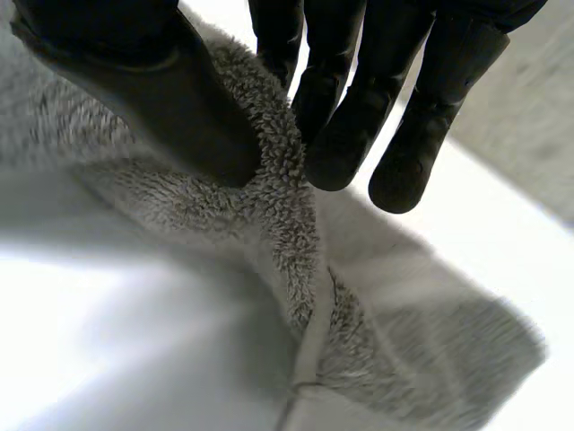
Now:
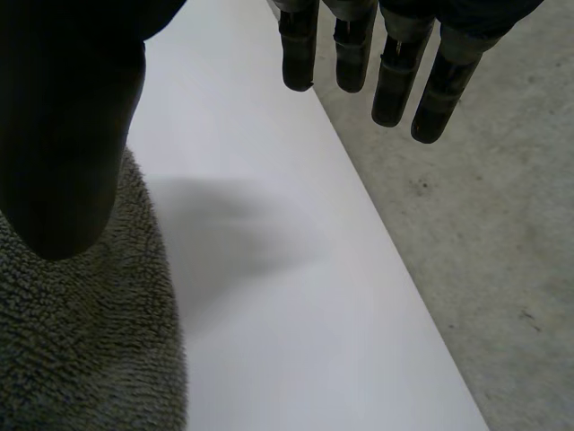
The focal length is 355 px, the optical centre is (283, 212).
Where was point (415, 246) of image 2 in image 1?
[567, 198]
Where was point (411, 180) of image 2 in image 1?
[537, 145]
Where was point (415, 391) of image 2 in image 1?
out of view
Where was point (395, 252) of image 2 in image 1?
[550, 210]
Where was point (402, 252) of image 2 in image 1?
[555, 209]
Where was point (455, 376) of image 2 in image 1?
out of view
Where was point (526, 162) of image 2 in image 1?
out of view
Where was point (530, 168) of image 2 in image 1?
out of view
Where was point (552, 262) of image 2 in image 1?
out of view
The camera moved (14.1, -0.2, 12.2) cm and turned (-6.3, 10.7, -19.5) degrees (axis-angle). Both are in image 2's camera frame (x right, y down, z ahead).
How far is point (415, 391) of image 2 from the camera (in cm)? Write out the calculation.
In image 1: out of view, so can't triangulate
Depth: about 36.7 cm
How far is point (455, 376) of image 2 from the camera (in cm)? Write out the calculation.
In image 1: out of view, so can't triangulate
Depth: about 45.6 cm
